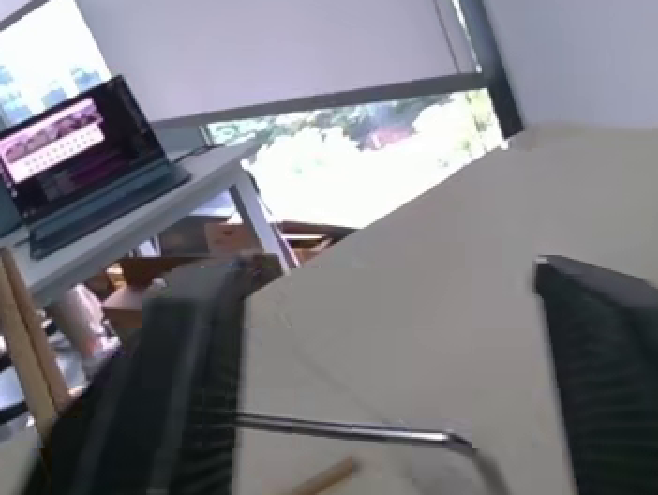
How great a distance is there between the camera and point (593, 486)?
0.084 m

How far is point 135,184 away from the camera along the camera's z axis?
51.22 inches

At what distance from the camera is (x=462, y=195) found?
777 mm

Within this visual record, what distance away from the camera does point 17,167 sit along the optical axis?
1.323 metres

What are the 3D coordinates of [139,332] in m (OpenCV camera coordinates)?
(-0.020, 0.009, 0.079)

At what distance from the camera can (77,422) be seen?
0.073 m

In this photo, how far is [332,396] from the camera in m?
0.526

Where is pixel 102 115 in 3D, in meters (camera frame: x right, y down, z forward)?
(-0.413, -0.241, 1.325)

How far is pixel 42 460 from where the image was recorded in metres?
0.072

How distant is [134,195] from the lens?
1299mm

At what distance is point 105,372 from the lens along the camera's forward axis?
7.6cm

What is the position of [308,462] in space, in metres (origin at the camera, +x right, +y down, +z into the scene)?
(-0.013, 0.134, 0.467)

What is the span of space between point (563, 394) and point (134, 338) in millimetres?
52
